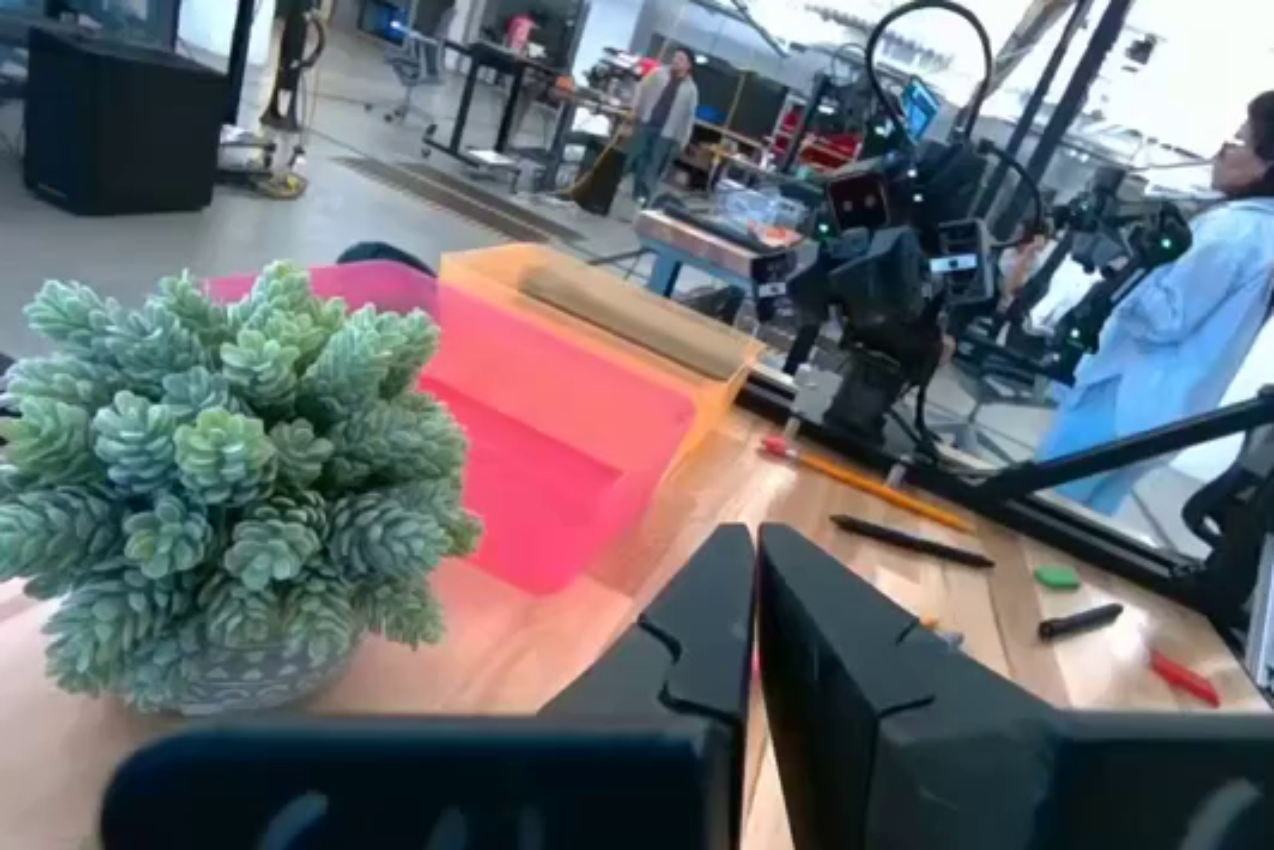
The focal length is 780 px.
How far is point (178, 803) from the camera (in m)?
0.035
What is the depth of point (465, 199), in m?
4.978
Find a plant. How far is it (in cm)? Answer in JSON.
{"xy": [214, 496], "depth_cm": 19.0}
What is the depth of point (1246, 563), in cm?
67.7
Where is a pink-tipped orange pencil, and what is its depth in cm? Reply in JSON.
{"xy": [777, 446], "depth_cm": 68.6}
